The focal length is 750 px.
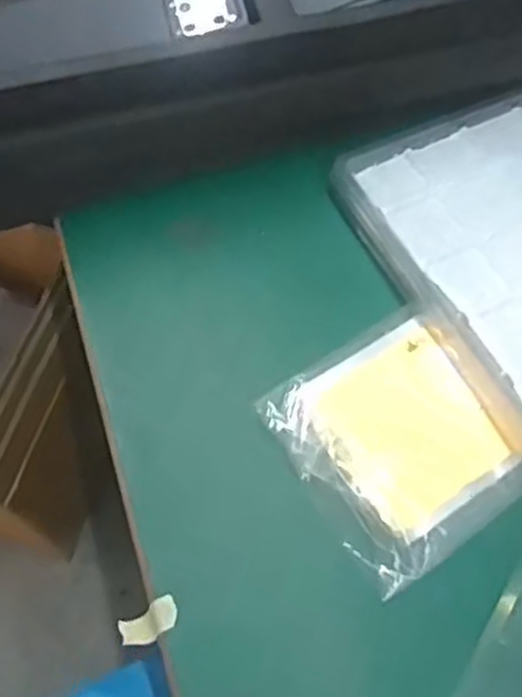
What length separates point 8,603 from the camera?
3.600ft

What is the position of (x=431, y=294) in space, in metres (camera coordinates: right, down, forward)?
(0.100, -0.032, 0.439)

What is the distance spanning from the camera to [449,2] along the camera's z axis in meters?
0.437

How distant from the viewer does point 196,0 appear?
44.5 centimetres

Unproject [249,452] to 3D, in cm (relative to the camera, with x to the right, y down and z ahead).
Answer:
(-0.6, 5.7, 41.9)

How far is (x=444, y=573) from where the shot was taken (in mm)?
385

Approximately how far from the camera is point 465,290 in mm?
434

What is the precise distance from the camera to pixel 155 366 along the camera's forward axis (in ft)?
1.448

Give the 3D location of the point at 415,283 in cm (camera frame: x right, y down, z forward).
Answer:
(9.2, -3.8, 44.5)

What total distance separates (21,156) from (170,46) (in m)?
0.107

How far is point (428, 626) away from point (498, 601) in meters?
0.038

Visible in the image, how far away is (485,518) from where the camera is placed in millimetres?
397

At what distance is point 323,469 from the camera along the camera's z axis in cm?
40.3

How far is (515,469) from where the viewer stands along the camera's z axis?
40.8cm
